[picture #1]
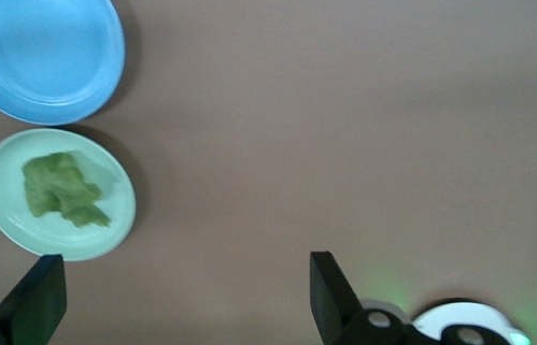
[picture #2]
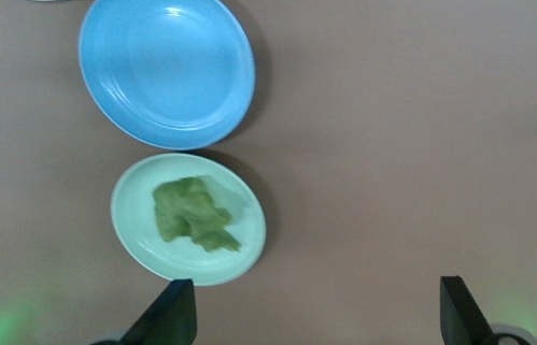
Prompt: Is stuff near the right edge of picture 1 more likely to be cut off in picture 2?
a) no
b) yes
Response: b

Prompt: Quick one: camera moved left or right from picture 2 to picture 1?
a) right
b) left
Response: a

